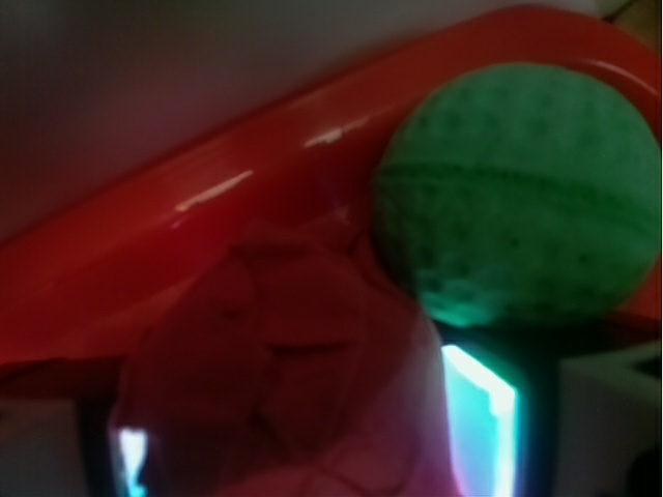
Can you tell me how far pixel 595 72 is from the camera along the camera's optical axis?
0.067 m

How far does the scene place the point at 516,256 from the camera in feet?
0.182

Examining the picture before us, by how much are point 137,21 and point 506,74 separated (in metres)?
0.072

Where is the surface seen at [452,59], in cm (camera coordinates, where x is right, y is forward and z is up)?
(2.8, 6.6, 3.9)

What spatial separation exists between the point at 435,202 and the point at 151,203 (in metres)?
0.053

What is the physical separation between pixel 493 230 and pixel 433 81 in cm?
3.3

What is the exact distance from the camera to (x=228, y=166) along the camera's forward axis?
0.066m

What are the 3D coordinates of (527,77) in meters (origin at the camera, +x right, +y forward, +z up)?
(0.040, 0.060, 0.033)

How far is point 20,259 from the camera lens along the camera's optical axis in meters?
0.066

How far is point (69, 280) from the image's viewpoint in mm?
67

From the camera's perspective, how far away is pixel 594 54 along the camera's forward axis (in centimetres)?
6.6

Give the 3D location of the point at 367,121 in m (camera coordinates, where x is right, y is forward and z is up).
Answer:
(0.010, 0.067, 0.026)

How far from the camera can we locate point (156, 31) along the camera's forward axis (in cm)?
6.4

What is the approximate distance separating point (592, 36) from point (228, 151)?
0.082m

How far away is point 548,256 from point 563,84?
0.107 feet

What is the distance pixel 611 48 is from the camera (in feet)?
0.216

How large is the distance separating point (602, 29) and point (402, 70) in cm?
4.8

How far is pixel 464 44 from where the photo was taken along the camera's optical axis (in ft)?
0.219
